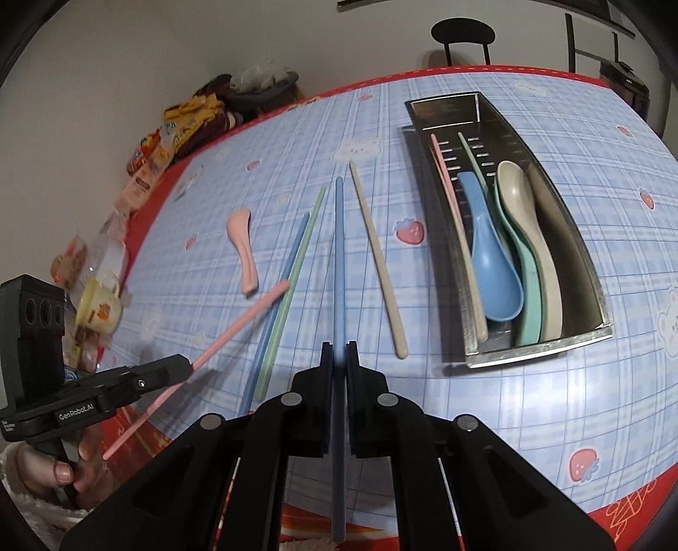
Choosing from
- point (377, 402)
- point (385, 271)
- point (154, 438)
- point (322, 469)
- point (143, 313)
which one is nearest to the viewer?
point (377, 402)

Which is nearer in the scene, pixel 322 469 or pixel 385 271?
pixel 322 469

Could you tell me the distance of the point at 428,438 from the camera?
0.060 metres

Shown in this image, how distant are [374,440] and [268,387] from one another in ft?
0.505

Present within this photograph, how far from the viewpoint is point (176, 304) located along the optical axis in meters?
0.304

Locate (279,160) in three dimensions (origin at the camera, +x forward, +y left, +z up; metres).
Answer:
(0.360, 0.088, 0.185)

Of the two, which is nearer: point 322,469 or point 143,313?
point 322,469

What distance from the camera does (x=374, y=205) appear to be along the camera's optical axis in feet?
0.797

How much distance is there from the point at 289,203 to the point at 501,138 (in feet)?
0.825

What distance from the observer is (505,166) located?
0.549 ft

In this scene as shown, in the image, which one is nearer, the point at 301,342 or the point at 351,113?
the point at 301,342

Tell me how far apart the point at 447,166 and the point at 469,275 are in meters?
0.148

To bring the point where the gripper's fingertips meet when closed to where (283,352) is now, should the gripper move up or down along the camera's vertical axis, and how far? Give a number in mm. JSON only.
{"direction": "down", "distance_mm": 22}

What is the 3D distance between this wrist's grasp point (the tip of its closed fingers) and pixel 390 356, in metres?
0.059

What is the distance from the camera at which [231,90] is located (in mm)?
800

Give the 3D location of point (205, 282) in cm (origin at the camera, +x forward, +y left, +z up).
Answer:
(29.5, 16.4, 0.0)

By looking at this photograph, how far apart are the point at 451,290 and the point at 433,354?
4.9cm

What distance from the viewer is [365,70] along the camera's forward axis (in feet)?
2.970

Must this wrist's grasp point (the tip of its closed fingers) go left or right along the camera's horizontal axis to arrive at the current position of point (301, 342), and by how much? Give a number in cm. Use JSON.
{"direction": "left", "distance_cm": 3.0}

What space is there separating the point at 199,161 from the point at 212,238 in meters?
0.375

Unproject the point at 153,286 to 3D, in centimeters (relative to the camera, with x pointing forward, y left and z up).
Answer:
(35.9, 30.9, -0.7)

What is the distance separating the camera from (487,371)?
5.58 inches

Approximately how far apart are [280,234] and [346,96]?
32.8cm

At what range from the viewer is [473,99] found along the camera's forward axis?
0.219 metres

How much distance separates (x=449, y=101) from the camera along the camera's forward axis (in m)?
0.230

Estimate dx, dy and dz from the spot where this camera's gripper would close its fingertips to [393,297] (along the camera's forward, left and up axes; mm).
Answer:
(58, -39, 25)

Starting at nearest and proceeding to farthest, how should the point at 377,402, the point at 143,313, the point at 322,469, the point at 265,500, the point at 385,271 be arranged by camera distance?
the point at 265,500 → the point at 377,402 → the point at 322,469 → the point at 385,271 → the point at 143,313
